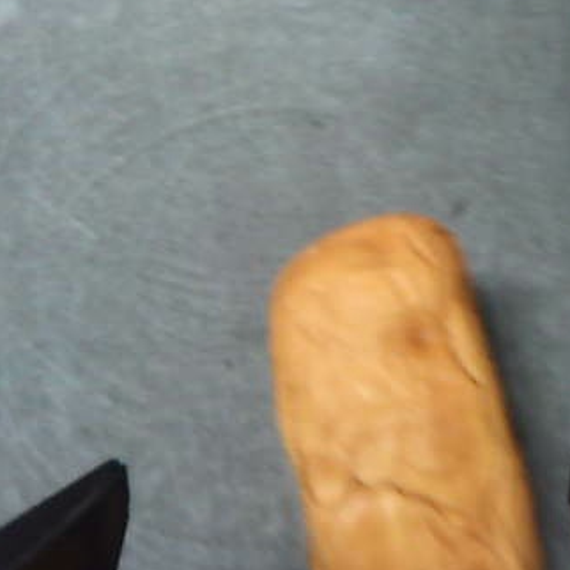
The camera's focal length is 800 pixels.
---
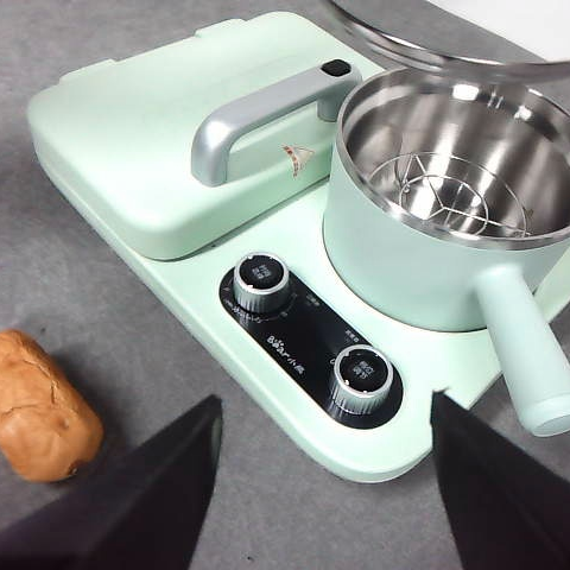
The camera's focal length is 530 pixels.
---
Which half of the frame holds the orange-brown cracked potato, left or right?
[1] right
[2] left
[2] left
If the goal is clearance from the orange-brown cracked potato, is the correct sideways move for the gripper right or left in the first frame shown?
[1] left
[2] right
[1] left
